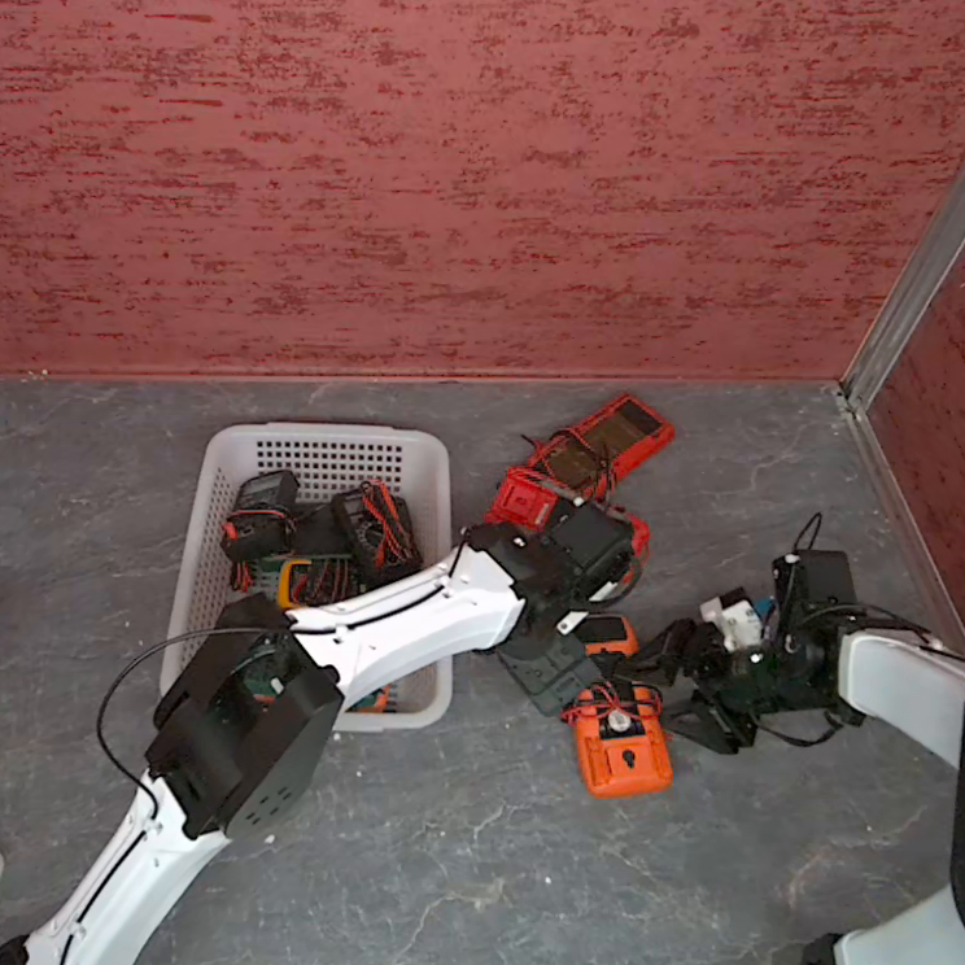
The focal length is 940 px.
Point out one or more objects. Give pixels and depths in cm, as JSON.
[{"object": "dark red flat multimeter", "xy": [606, 444], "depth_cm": 112.8}]
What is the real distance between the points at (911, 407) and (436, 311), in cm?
60.4
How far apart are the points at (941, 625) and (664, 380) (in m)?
0.44
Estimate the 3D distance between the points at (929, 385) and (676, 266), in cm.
34.0
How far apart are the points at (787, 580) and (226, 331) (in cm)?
73.5
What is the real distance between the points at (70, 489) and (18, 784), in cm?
36.4
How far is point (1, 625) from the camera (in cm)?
99.8
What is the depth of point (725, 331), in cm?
120.5
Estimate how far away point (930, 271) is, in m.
1.11
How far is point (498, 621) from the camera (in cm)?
66.3
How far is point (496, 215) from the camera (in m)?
1.07
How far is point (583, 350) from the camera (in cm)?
124.0
